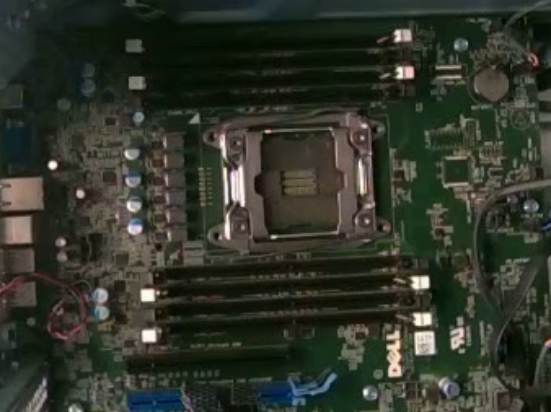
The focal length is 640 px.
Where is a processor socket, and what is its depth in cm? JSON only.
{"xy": [297, 171], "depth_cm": 36.2}
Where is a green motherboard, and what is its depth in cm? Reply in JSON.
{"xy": [289, 276], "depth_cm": 36.0}
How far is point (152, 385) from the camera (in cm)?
35.9
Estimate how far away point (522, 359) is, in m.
0.362
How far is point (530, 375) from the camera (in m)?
0.362
